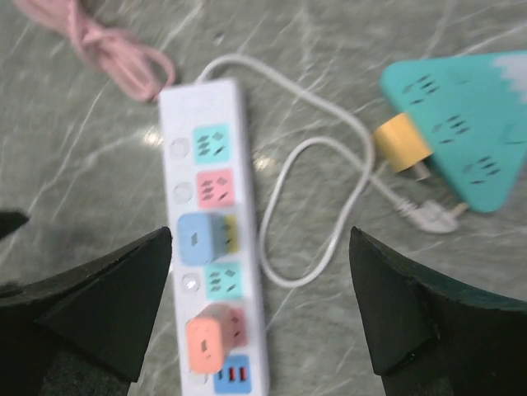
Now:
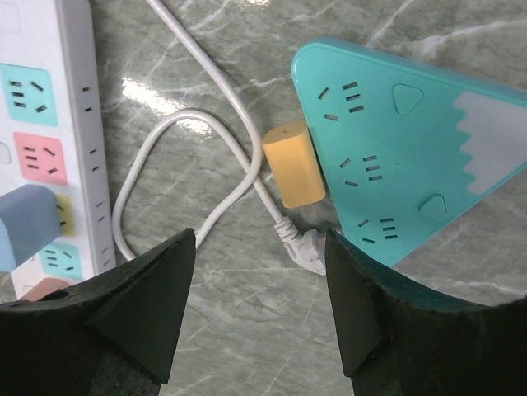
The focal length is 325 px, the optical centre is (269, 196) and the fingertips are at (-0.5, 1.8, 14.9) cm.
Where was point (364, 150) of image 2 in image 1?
[447, 114]
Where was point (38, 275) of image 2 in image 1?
[201, 305]
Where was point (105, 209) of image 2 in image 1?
[254, 233]
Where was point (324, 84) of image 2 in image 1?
[405, 84]
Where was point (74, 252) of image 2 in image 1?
[237, 268]
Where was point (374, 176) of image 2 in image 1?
[461, 129]
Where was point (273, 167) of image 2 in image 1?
[391, 141]
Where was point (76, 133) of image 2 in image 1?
[242, 162]
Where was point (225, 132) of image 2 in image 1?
[340, 145]
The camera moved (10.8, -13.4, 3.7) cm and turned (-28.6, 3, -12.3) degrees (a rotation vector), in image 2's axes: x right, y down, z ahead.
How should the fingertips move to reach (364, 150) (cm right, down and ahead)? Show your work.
In image 1: (447, 114)
Lens distortion: small
With the camera's turn undone = (447, 114) rotated by (28.6, -3, 12.3) degrees = (505, -40)
Disparity in y = -40 - 150 = -190 px
Pixels from centre = -40 - 196 = -236 px
Depth = (focal length * move down - pixels from centre * move ahead) / disparity = (325 * (-13.4) - (-236) * 3.7) / (-190) = (-4355 - (-873.2)) / (-190) = -3481.8 / (-190) = 18.3 cm
Right of the camera = (x - centre x) * depth / focal length = (364 - 269) * 18.3 / 325 = 5.3 cm
Down from the camera = (y - centre y) * depth / focal length = (150 - 196) * 18.3 / 325 = -2.6 cm
Offset = (right, down, depth) - fingertips = (5.3, -2.6, 18.3) - (-0.5, 1.8, 14.9) = (5.8, -4.4, 3.4) cm
Would the fingertips close on that exact spot? no
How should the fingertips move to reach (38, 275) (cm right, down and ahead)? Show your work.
In image 1: (201, 305)
Lens distortion: small
With the camera's turn undone = (201, 305) rotated by (28.6, -3, 12.3) degrees = (181, 121)
Disparity in y = 121 - 275 = -154 px
Pixels from centre = 121 - 196 = -75 px
Depth = (focal length * move down - pixels from centre * move ahead) / disparity = (325 * (-13.4) - (-75) * 3.7) / (-154) = (-4355 - (-277.5)) / (-154) = -4077.5 / (-154) = 26.5 cm
Right of the camera ≈ -19.1 cm
Down from the camera ≈ 6.6 cm
Offset = (right, down, depth) - fingertips = (-19.1, 6.6, 26.5) - (-0.5, 1.8, 14.9) = (-18.6, 4.8, 11.6) cm
Would the fingertips close on that exact spot? no
